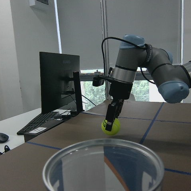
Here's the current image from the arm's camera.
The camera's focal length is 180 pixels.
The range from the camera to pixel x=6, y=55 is 84.6 inches.
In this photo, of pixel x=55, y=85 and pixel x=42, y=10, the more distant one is pixel x=42, y=10.
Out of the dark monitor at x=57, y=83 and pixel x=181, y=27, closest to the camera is the dark monitor at x=57, y=83.
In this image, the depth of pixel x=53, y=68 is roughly 39.5 inches.
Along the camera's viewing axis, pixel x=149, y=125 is 31.3 inches out.
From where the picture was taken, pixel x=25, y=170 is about 19.7 inches away.
